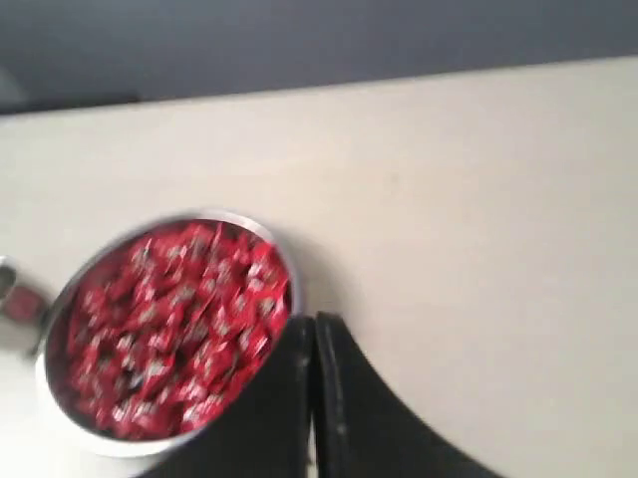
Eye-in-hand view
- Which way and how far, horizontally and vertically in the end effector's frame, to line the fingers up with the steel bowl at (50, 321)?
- left 232 mm / down 167 mm
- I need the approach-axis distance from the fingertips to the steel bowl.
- approximately 280 mm
